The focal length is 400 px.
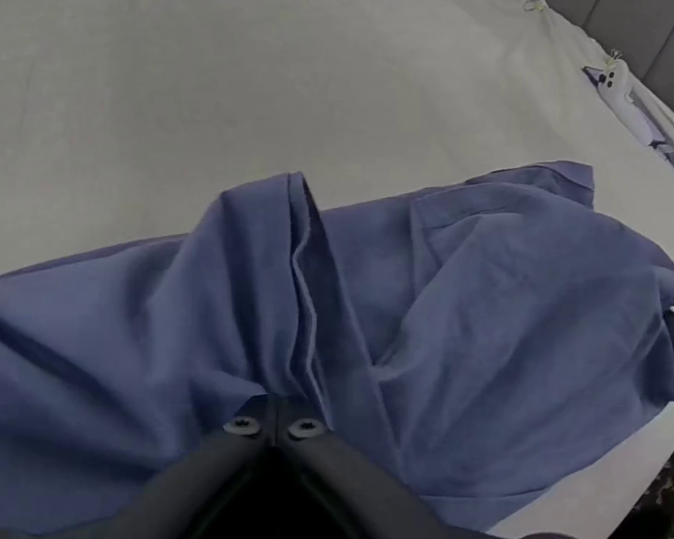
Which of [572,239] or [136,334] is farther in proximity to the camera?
[572,239]

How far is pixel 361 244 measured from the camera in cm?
17.4

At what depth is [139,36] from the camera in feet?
0.800

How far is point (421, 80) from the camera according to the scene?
0.315 metres

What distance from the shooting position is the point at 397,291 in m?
0.170

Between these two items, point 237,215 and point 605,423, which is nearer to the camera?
point 237,215

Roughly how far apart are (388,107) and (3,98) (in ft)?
0.876

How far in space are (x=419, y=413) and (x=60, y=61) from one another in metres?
0.302

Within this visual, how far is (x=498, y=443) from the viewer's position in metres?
0.149

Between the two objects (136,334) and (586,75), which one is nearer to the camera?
(136,334)

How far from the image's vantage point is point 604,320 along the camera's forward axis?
0.175m

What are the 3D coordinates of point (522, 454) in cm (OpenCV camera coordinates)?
(8.0, 7.9, 14.8)

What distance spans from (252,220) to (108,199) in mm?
82

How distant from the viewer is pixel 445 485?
139 mm

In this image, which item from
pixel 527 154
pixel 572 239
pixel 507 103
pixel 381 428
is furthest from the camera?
pixel 507 103

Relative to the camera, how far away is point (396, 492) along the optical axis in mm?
70

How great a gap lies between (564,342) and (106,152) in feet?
0.807

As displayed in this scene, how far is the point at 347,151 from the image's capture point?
232mm

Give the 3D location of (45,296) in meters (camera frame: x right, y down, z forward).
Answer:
(-0.099, 0.012, 0.113)

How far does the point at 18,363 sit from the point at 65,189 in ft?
0.313

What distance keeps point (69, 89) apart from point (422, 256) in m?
0.231

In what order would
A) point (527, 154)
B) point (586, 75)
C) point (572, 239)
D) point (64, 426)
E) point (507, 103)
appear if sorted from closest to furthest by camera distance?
point (64, 426) < point (572, 239) < point (527, 154) < point (507, 103) < point (586, 75)

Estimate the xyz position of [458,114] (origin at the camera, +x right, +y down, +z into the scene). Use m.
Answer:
(0.102, -0.122, 0.300)
